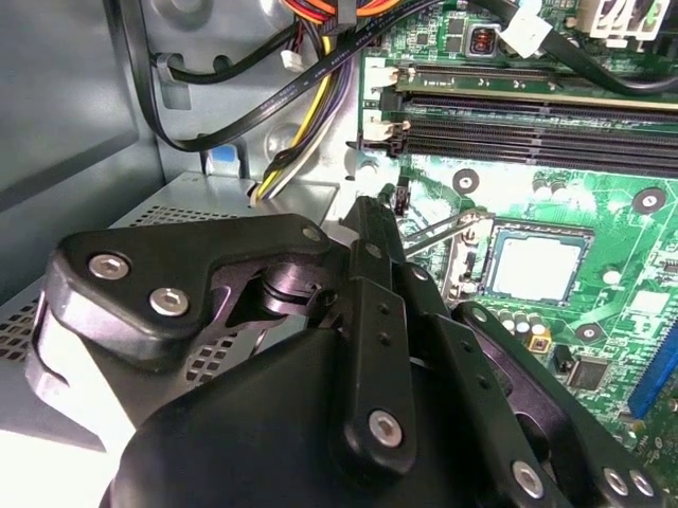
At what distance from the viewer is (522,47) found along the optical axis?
0.14m

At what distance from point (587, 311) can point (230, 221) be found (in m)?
0.19

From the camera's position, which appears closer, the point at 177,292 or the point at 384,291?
the point at 177,292

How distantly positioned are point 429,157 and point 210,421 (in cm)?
15.3

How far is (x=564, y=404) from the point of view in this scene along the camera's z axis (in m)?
0.10

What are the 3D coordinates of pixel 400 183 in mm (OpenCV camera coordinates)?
(29, -31, 193)

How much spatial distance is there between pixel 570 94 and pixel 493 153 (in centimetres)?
4.4

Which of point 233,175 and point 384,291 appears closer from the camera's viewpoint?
point 384,291

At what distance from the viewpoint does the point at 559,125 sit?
164mm

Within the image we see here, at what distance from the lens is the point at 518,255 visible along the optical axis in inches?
7.63

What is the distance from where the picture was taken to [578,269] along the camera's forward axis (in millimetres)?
195

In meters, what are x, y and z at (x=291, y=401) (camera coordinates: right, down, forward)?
(-0.008, 0.025, 0.068)

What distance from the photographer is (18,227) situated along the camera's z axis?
14.8 cm

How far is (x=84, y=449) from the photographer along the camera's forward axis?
0.09 meters

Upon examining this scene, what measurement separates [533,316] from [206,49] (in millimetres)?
206

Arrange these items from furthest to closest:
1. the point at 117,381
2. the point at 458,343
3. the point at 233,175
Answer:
the point at 233,175 > the point at 458,343 > the point at 117,381

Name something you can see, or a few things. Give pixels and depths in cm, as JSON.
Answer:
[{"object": "cpu", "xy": [535, 264], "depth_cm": 19.4}]

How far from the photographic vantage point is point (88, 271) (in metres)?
0.07
